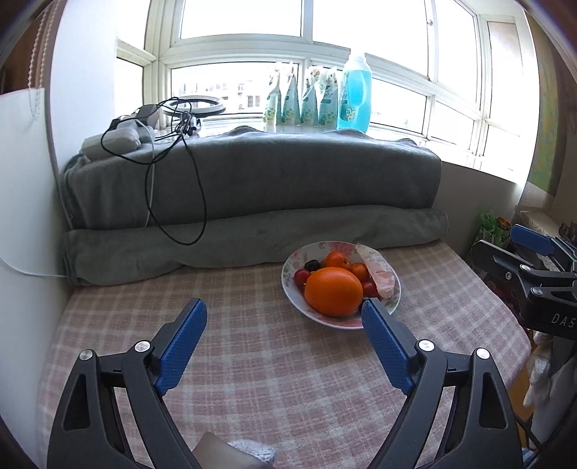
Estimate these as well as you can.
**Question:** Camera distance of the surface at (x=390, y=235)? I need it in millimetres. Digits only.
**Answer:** 414

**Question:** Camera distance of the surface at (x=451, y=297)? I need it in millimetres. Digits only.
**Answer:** 310

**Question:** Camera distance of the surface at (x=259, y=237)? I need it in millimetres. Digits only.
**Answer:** 357

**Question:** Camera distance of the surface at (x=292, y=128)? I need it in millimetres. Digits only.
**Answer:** 655

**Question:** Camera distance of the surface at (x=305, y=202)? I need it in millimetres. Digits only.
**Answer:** 394

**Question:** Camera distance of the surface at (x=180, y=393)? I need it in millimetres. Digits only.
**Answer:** 185

